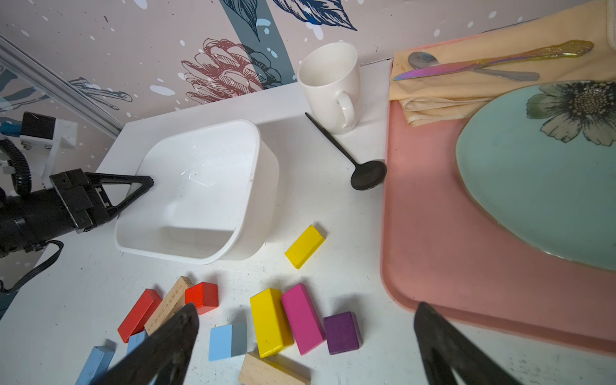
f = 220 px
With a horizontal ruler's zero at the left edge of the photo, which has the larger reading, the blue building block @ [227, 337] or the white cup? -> The white cup
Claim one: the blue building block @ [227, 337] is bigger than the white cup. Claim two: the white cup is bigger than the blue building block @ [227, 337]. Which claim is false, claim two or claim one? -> Claim one
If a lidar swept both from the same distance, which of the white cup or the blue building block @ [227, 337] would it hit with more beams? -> The white cup
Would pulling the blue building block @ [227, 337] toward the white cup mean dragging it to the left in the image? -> No
